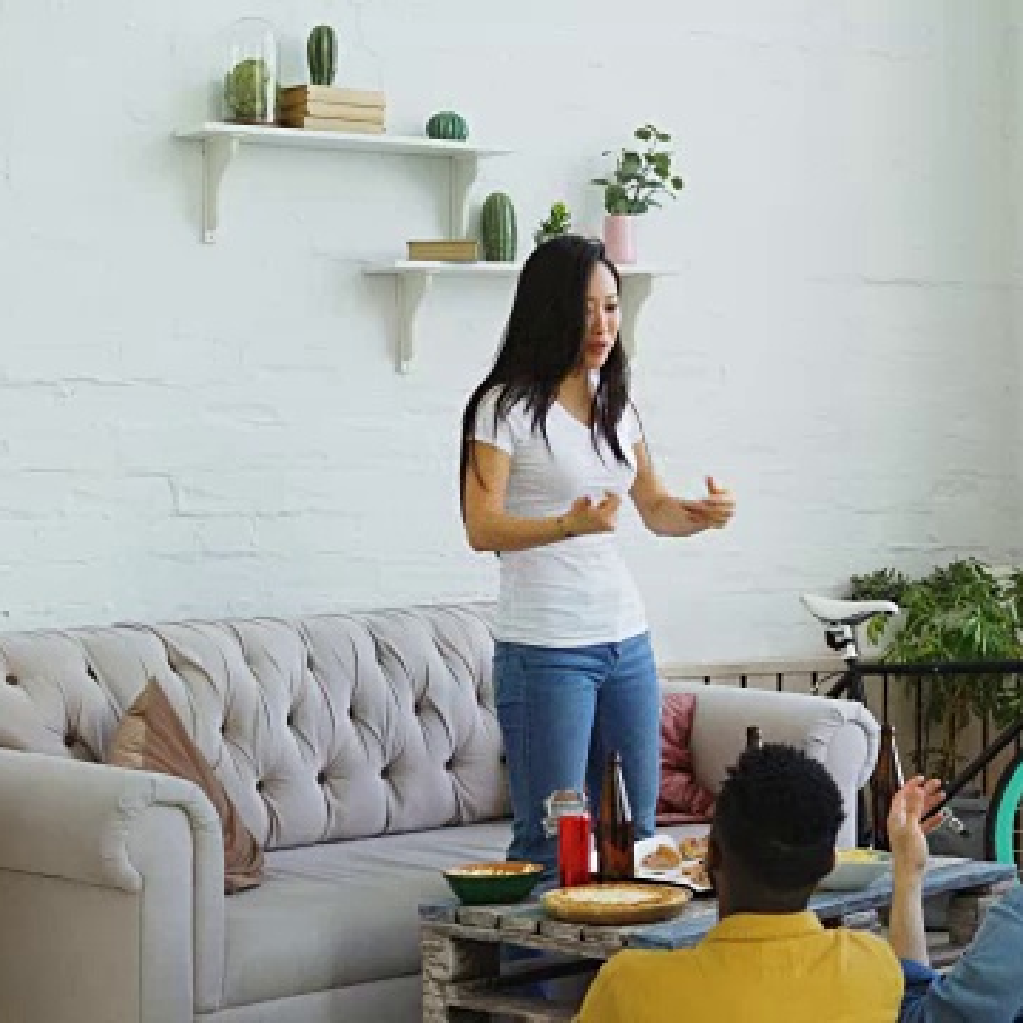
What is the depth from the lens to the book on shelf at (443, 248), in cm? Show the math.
Edges: (406, 250), (479, 250)
Real size across the line of sight: about 15.4 cm
Size in pixels = 479 - 406 = 73 px
Focal length: about 2550 px
Depth = focal length * real size / size in pixels = 2550 * 15.4 / 73 = 537.9 cm
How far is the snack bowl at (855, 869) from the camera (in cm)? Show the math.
Edges: (818, 889), (891, 857)
Real size across the line of sight: about 12.3 cm
Size in pixels = sqrt((891 - 818)^2 + (889 - 857)^2) = 80 px
Depth = focal length * real size / size in pixels = 2550 * 12.3 / 80 = 392.1 cm
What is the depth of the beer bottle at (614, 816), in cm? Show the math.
Edges: (610, 752), (617, 880)
Real size across the line of sight: about 20.0 cm
Size in pixels = sqrt((617 - 610)^2 + (880 - 752)^2) = 128 px
Depth = focal length * real size / size in pixels = 2550 * 20.0 / 128 = 398.4 cm
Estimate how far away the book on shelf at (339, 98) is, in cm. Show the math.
Edges: (279, 95), (385, 98)
Real size across the line of sight: about 21.6 cm
Size in pixels = sqrt((385 - 279)^2 + (98 - 95)^2) = 106 px
Depth = focal length * real size / size in pixels = 2550 * 21.6 / 106 = 519.6 cm
